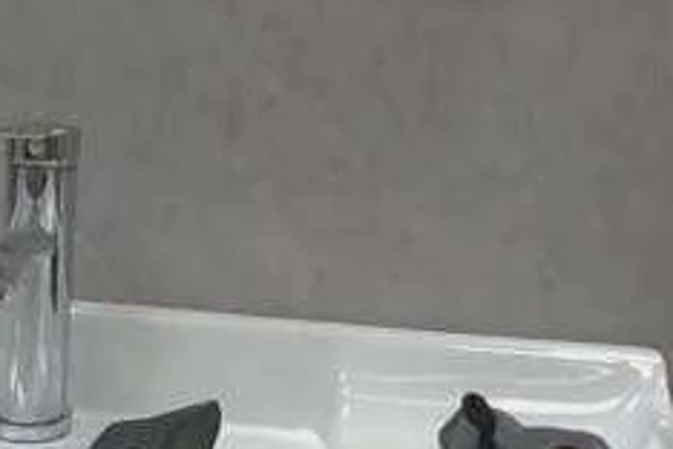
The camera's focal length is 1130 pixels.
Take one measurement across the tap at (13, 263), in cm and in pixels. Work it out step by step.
Real span ≈ 19.2 cm
Opposite edges: (8, 438), (18, 125)
Span in pixels = sqrt((18 - 8)^2 + (438 - 125)^2) = 313 px
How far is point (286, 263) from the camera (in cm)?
76.4
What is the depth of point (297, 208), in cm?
76.0
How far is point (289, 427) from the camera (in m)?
0.74
